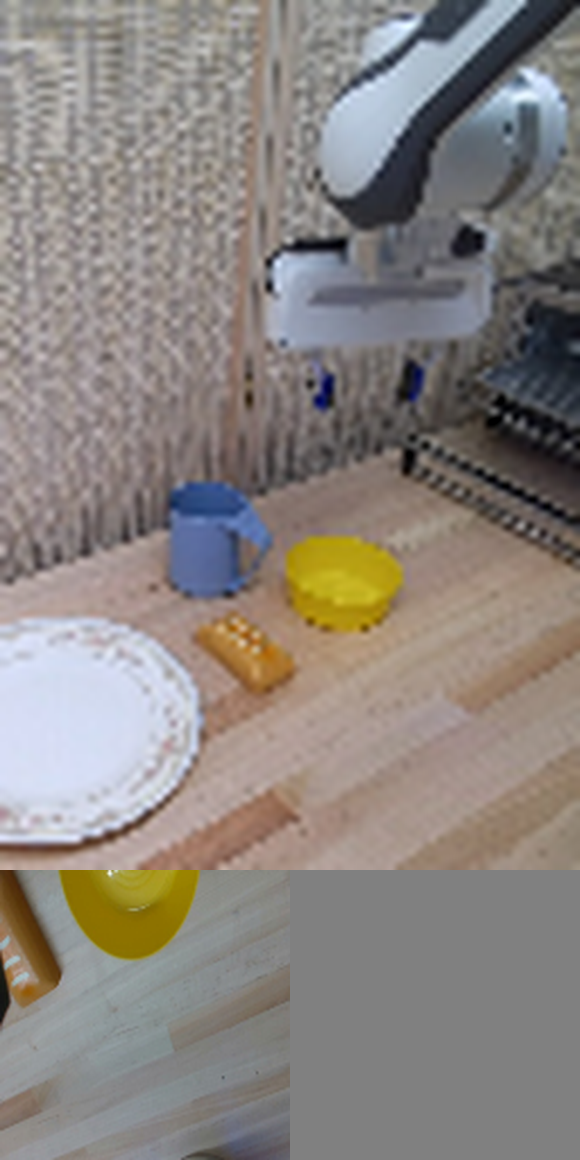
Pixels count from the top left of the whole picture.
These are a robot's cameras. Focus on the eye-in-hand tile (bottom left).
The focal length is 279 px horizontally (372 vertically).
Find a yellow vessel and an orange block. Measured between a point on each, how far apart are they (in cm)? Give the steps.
Yellow vessel: pixel (127, 907), depth ≈ 28.5 cm
Orange block: pixel (23, 948), depth ≈ 28.7 cm
Offset across the image ≈ 11.0 cm
Depth offset = 28.7 − 28.5 = 0.2 cm
Total distance = √(offset across the image² + depth offset²) = √(11.0² + 0.2²) = 11.0 cm
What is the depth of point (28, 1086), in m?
0.382
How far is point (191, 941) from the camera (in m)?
0.297
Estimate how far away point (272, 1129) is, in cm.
40.6
